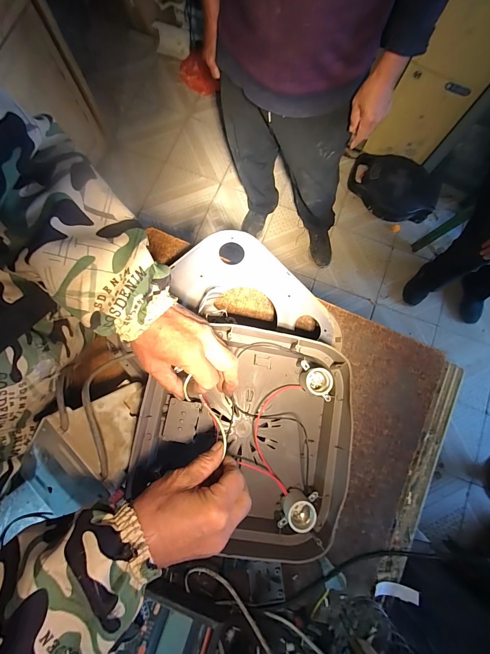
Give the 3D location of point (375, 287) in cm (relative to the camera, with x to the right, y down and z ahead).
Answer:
(59.5, -17.9, 136.5)

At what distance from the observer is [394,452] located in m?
0.495

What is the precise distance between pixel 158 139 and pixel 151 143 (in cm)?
3.8

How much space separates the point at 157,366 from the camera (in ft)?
1.068

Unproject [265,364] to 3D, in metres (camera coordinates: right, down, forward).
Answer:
(0.030, 0.055, 0.438)

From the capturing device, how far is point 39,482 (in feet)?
1.403

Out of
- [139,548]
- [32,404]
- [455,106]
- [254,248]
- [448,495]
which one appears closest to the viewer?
[139,548]

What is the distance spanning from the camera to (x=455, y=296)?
1.370 meters

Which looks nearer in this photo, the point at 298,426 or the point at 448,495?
the point at 298,426

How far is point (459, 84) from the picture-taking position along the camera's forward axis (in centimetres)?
104.8

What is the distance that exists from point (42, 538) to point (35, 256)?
24.1 centimetres

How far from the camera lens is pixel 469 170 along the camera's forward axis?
1341 millimetres

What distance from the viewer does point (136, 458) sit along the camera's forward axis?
35.8cm

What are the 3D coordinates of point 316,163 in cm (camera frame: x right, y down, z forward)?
(19.7, -45.2, 82.8)

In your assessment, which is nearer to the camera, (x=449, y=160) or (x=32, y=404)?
(x=32, y=404)

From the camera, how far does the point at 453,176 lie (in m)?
1.378

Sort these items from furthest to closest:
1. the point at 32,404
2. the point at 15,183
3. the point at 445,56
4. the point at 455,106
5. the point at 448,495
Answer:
1. the point at 448,495
2. the point at 455,106
3. the point at 445,56
4. the point at 32,404
5. the point at 15,183

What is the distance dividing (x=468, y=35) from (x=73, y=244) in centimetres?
133.3

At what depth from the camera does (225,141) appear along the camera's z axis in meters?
1.389

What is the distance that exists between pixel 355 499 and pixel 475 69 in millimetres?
1378

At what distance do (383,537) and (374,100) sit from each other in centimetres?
81.9

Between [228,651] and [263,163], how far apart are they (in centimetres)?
120.7

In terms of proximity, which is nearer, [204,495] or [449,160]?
[204,495]
